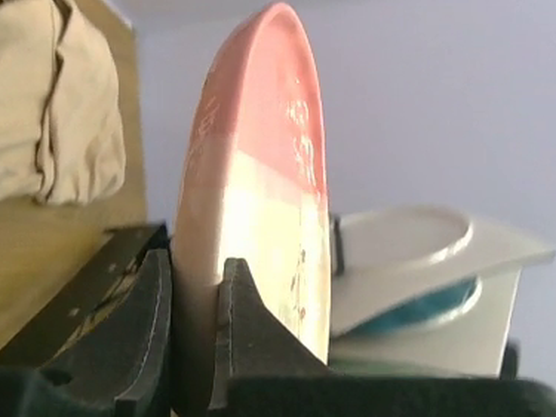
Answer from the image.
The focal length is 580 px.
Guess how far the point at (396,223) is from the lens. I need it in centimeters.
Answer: 60.6 cm.
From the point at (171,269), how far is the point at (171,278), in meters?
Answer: 0.004 m.
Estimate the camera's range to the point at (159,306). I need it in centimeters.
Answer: 10.5 cm.
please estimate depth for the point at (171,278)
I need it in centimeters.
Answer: 12.5 cm.
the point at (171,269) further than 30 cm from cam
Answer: No.
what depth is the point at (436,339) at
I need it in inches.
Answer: 19.2 in.
